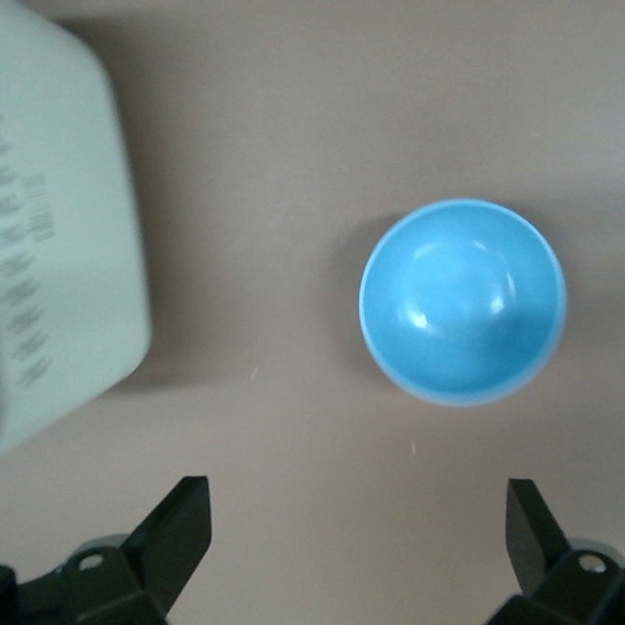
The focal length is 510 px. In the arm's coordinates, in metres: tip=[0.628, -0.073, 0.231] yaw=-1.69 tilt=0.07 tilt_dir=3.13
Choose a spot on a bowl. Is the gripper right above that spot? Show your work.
Bowl: pixel (465, 300)
Where the gripper would land: (374, 352)
Error right in the picture ≈ 0.069 m
Error up in the picture ≈ 0.041 m
Picture right, in the arm's axes = (cos(yaw), sin(yaw)) = (cos(-1.69), sin(-1.69)) = (-0.119, -0.993)
Picture up, in the arm's axes = (-sin(yaw), cos(yaw)) = (0.993, -0.119)
Move = error right × picture right + error up × picture up = 0.069 × (-0.119, -0.993) + 0.041 × (0.993, -0.119) = (0.033, -0.073) m
Goal = tip + move = (0.628, -0.073) + (0.033, -0.073) = (0.661, -0.146) m
Length of the move = √(0.033² + (-0.073)²) = 0.080 m
Lined up (within 0.02 m)? 0.080 ≥ 0.02, so no
